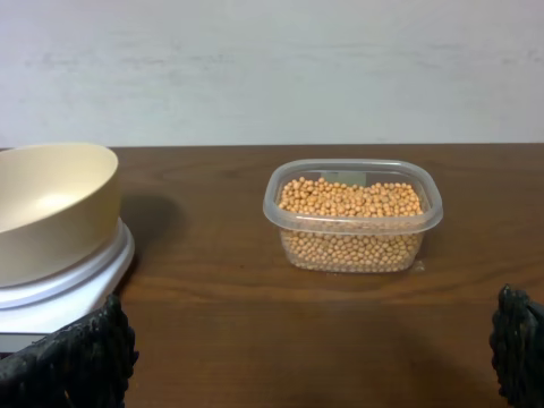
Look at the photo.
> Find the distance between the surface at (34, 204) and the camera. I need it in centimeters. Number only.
40.1
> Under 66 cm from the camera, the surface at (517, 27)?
yes
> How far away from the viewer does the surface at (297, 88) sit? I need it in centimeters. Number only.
56.9
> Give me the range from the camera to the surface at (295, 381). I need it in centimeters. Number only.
26.0
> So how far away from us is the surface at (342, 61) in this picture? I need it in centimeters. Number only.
54.0
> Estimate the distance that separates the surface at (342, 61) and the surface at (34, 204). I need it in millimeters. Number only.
433
